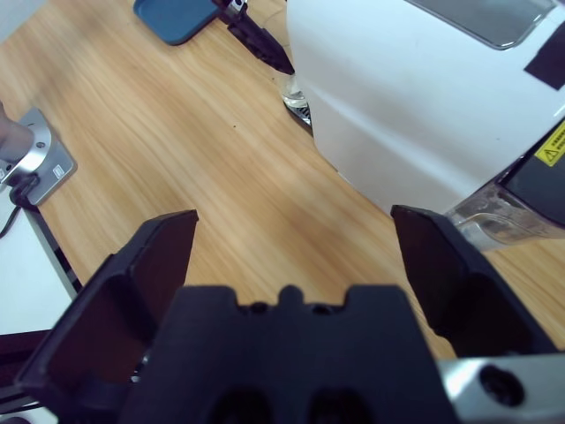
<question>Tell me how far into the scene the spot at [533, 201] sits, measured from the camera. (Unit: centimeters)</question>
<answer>15.8 centimeters</answer>
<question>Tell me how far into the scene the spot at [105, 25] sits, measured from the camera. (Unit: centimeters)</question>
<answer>50.8 centimeters</answer>
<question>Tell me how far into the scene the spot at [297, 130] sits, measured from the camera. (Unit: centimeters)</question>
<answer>38.5 centimeters</answer>
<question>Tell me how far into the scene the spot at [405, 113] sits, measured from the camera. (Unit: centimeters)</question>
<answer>18.1 centimeters</answer>
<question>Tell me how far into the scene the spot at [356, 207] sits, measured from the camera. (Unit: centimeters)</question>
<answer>34.6 centimeters</answer>
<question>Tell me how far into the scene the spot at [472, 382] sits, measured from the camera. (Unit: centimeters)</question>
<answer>4.4 centimeters</answer>
